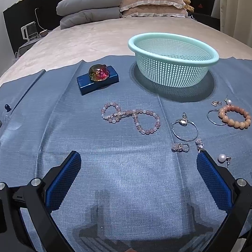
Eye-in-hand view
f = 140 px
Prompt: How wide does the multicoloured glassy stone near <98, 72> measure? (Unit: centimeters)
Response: approx. 4.4 centimeters

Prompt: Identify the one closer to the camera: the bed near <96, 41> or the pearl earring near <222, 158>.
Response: the pearl earring

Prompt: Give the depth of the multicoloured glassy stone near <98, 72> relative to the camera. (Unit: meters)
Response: approx. 0.286 meters

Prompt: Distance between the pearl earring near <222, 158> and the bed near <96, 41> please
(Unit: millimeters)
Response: approx. 618 millimeters

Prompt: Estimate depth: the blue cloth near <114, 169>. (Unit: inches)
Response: approx. 7.0 inches

